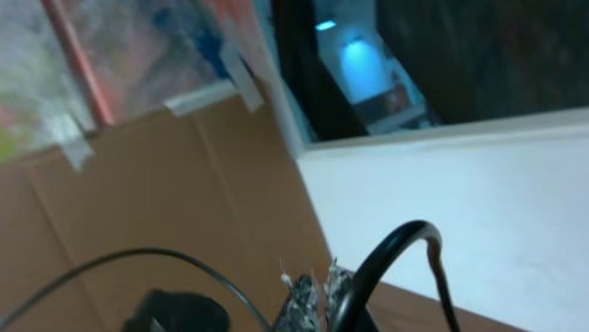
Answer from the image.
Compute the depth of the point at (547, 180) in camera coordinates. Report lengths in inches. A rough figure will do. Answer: 21 in
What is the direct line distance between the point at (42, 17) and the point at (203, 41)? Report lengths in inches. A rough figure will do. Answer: 14 in
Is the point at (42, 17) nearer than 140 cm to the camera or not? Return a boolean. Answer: true
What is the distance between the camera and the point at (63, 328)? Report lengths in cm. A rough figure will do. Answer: 87 cm
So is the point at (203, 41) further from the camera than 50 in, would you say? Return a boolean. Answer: false
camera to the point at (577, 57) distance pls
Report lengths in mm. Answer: 562 mm
